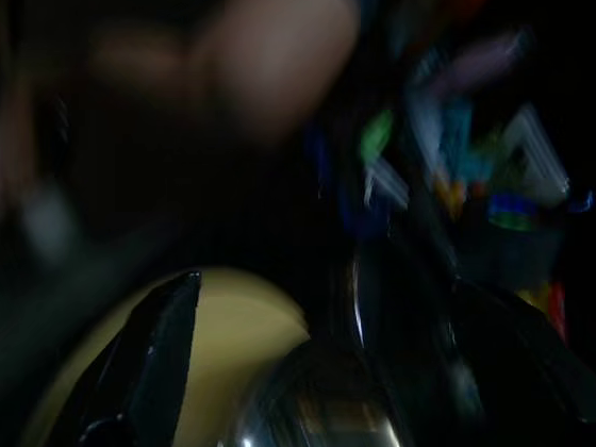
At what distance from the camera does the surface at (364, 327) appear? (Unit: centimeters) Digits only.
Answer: 35.7
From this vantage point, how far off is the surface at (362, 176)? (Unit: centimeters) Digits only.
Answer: 47.0
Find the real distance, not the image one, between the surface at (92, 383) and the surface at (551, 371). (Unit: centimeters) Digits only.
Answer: 7.8
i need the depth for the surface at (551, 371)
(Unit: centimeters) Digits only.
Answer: 7.4
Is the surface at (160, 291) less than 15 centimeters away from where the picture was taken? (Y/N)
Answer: Y
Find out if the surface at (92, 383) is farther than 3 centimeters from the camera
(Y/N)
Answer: Y
